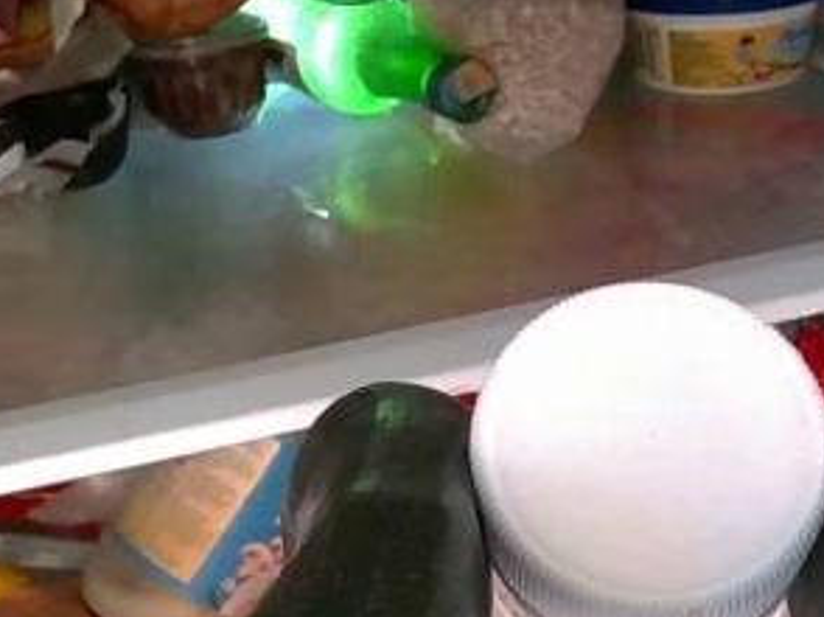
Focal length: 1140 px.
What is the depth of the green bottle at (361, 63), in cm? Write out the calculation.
Actual size ~ 6.3 cm
Edge pixels: (328, 104), (408, 6)
Size in the image = sqrt((408 - 328)**2 + (104 - 6)**2) = 127 px
Depth = focal length * actual size / size in the image = 1140 * 6.3 / 127 = 56.6 cm
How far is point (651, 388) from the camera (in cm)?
9.2
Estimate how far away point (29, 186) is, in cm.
49.4
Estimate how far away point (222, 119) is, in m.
0.56
